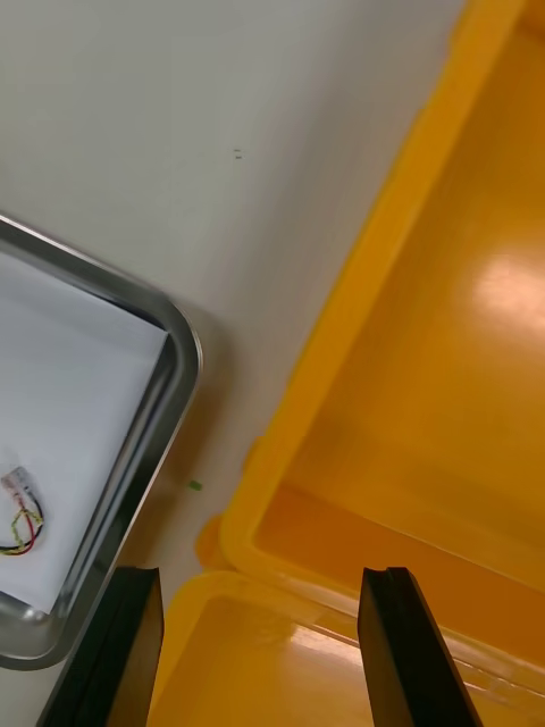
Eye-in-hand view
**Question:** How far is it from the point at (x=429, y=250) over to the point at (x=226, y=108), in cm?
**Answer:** around 13 centimetres

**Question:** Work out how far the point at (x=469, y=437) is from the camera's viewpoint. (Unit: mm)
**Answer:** around 263 millimetres

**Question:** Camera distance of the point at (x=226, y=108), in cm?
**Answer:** around 22 centimetres

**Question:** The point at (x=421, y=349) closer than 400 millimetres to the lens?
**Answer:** yes

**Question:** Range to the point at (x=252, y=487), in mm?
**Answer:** around 201 millimetres

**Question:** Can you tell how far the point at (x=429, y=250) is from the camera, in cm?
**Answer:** around 24 centimetres

